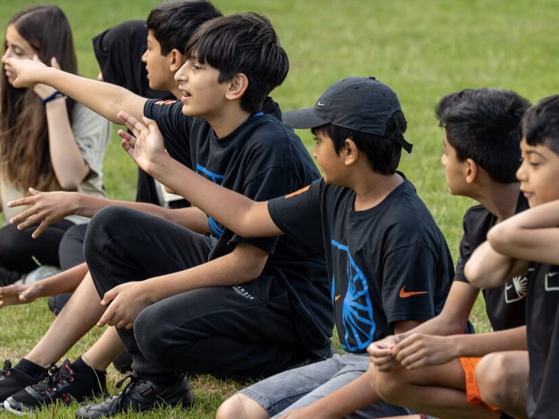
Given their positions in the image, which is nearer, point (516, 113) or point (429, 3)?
point (516, 113)

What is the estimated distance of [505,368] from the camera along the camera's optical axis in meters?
5.49

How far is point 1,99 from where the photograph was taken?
10.2 m

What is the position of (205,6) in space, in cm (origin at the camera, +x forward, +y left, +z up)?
(834, 29, 79)

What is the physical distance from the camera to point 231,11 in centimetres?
2472

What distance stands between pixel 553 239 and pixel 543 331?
33 centimetres

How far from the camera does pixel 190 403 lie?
7.57 metres

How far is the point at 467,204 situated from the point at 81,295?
4684mm

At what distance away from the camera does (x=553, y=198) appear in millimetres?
5280

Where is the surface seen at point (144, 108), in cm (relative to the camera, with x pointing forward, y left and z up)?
(808, 51, 38)

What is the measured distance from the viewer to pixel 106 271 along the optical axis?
7.44 meters

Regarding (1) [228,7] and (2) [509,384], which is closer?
(2) [509,384]

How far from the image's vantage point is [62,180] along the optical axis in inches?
384

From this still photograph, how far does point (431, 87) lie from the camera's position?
58.5 feet

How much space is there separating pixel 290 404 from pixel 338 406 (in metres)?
0.54

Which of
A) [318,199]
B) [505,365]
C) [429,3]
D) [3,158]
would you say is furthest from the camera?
[429,3]

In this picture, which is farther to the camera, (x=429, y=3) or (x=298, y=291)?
(x=429, y=3)

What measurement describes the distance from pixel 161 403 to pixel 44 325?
1984 millimetres

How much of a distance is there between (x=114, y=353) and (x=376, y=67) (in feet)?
39.3

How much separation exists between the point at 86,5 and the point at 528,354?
855 inches

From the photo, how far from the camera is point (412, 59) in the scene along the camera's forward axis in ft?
65.1

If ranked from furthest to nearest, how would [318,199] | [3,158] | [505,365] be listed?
[3,158] > [318,199] > [505,365]

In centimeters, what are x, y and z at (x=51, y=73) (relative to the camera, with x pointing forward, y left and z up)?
(801, 85, 51)
